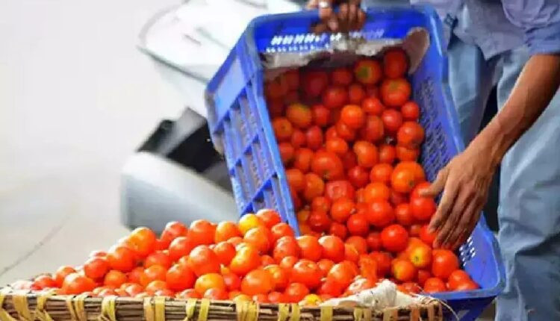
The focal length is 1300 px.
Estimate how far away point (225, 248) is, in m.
2.176
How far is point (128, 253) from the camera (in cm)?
219.3
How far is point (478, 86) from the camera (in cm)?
285.1
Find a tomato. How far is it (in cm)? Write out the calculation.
Pixel: (77, 284)
Opposite edges: (62, 284), (95, 283)
Size in pixels = sqrt((95 - 62)^2 + (284 - 283)^2) = 33 px
Real size: about 5.3 cm
Distance = focal length * real size / size in pixels = 1300 * 5.3 / 33 = 208.8 cm
